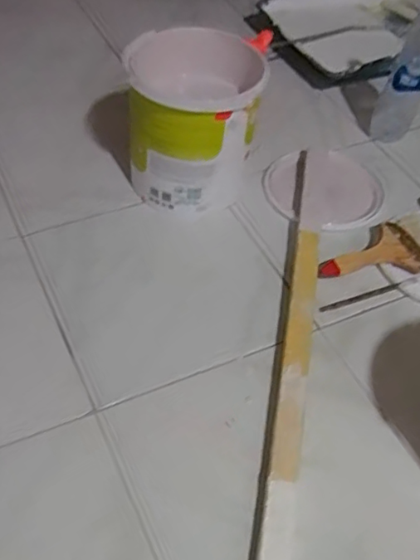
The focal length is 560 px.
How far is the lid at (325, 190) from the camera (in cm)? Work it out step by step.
Endpoints: (263, 189), (382, 189)
True span ≈ 18.6 cm
Apparent span = 382 − 263 = 119 px
Depth = focal length × true span ÷ apparent span = 560 × 18.6 ÷ 119 = 87.5 cm
